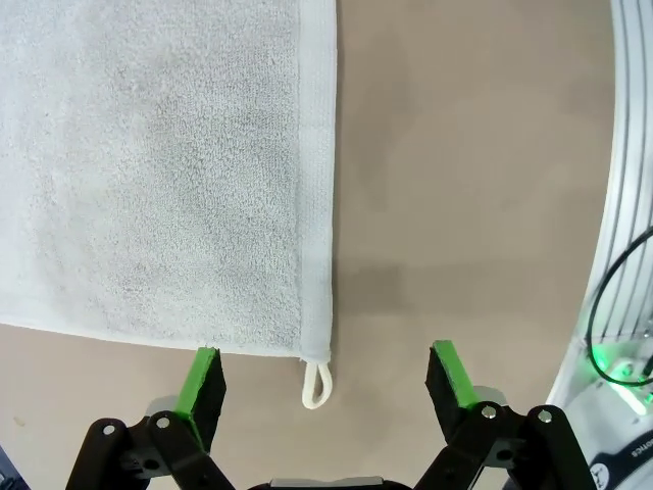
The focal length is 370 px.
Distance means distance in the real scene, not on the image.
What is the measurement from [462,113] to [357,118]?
0.051m

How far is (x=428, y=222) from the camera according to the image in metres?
0.181

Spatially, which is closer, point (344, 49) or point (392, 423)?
point (344, 49)

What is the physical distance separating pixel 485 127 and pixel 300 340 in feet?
0.498

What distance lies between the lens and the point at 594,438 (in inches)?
12.39

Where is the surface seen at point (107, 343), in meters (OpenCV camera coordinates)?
(-0.150, 0.063, 0.219)

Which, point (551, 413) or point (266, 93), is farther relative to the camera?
point (266, 93)

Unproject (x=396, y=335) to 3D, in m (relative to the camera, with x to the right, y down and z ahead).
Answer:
(0.040, 0.047, 0.204)

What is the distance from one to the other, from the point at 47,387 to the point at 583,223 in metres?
0.419

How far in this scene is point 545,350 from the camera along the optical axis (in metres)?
0.204

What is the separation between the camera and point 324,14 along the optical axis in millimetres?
149

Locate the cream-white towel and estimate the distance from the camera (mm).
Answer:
[153, 153], 175 mm

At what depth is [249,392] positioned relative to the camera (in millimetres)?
224

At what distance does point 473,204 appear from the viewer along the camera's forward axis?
0.177m

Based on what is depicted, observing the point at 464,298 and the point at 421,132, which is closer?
the point at 421,132

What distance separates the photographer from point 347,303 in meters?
0.199

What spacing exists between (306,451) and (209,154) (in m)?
0.209

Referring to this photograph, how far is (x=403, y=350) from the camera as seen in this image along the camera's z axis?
0.207m
